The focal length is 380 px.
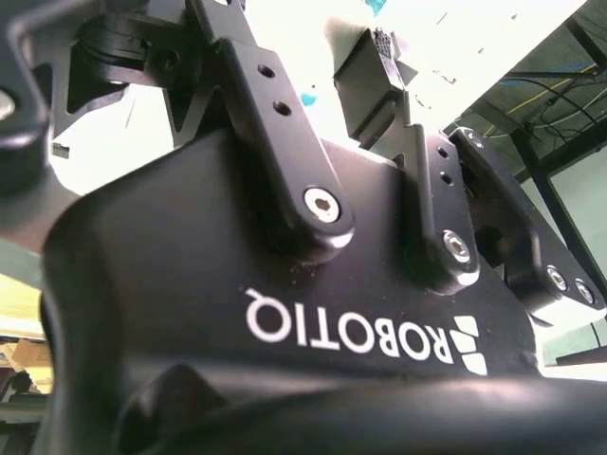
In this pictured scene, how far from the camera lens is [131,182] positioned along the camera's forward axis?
0.224ft

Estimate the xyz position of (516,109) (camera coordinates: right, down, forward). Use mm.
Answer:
(903, -490, 1562)

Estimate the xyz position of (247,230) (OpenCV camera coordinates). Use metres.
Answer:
(-0.010, 0.001, 0.073)

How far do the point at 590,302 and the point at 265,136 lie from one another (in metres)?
0.103

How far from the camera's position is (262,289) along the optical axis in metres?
0.067

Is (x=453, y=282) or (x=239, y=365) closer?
(x=239, y=365)

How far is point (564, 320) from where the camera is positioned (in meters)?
0.108

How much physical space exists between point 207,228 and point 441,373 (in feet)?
0.176

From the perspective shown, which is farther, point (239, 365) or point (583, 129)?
point (583, 129)

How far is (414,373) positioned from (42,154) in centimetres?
8.1

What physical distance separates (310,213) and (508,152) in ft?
6.315

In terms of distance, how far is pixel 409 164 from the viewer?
4.29 inches

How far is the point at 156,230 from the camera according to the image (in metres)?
0.064

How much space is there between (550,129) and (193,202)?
199.3 centimetres

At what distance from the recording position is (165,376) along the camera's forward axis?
0.169 ft

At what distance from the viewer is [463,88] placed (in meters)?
0.423

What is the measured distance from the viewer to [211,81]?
97 millimetres

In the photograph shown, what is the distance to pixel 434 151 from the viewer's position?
0.366 feet

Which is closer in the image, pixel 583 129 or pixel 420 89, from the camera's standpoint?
pixel 420 89

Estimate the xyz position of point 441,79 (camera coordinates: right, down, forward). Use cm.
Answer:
(15.0, -15.8, 40.0)

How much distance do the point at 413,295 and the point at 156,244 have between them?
54mm

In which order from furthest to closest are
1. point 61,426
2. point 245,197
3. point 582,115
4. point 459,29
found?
point 582,115
point 459,29
point 245,197
point 61,426

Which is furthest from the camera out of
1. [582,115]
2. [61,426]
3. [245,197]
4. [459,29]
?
[582,115]
